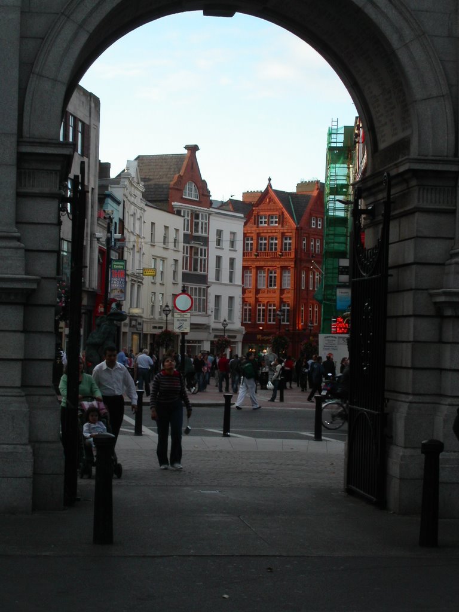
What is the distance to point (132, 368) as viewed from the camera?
42344 millimetres

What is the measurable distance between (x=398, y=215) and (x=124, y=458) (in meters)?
6.30

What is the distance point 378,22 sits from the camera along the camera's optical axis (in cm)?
1088

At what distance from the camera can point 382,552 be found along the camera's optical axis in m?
8.52

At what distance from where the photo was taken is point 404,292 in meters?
11.0

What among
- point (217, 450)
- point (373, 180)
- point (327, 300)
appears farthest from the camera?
point (327, 300)

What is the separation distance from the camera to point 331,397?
92.2 feet

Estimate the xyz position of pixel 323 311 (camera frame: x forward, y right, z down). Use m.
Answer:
(62.03, 5.66, 0.34)

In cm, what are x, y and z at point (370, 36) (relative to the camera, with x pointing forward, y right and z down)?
(1140, 157, -299)

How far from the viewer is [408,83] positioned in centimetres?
1091

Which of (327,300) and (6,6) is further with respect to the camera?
(327,300)

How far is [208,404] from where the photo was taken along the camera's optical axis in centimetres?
3112

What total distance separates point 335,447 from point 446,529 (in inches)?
337

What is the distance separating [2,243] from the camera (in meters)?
9.89

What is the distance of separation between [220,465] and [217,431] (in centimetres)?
665

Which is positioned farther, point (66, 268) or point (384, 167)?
point (66, 268)

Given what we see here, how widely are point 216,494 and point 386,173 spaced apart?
4056 millimetres

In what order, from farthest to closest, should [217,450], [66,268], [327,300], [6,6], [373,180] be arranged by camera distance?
[327,300] > [66,268] > [217,450] > [373,180] > [6,6]

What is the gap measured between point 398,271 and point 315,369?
23.3m

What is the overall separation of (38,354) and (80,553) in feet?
8.80

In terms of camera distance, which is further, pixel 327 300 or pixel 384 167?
pixel 327 300

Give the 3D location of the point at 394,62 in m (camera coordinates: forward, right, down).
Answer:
(11.09, 1.78, -2.64)

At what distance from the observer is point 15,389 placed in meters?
9.93
